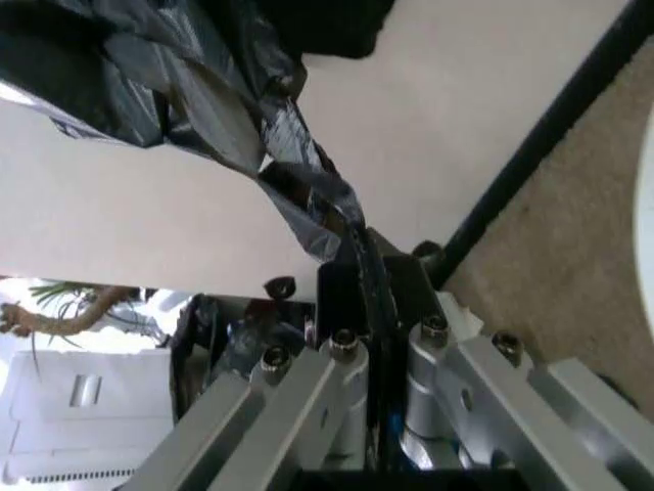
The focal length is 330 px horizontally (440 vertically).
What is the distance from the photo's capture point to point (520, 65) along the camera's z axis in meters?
0.419

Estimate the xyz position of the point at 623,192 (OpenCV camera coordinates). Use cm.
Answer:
(38.0, -5.3, 41.5)

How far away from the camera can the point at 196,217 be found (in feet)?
1.733

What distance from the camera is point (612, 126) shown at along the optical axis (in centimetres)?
43.2

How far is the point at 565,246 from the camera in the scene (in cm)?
47.9

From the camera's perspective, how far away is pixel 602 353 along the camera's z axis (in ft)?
1.389

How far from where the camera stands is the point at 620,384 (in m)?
0.402

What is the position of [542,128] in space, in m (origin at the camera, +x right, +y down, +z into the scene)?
(0.322, -0.133, 0.485)

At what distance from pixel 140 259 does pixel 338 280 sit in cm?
56.6

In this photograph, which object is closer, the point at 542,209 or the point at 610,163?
the point at 610,163

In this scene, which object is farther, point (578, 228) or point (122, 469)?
point (122, 469)

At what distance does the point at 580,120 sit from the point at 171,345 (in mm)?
1087

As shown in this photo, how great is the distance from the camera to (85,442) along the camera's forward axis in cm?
100.0

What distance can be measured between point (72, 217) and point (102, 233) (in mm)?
44

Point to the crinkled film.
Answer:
(307,199)

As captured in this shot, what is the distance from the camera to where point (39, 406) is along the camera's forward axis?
1.000m

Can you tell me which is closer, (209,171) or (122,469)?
(209,171)

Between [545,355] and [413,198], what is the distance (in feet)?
0.878
